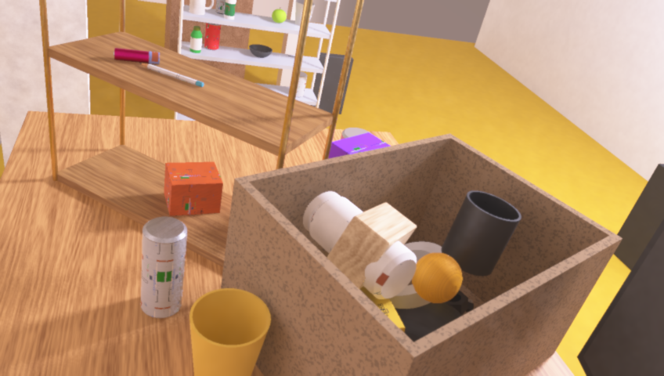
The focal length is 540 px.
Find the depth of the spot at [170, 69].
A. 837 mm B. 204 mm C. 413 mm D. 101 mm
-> A
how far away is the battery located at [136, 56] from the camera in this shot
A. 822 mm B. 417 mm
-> A
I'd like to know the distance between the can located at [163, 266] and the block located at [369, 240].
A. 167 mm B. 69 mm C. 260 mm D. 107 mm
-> C
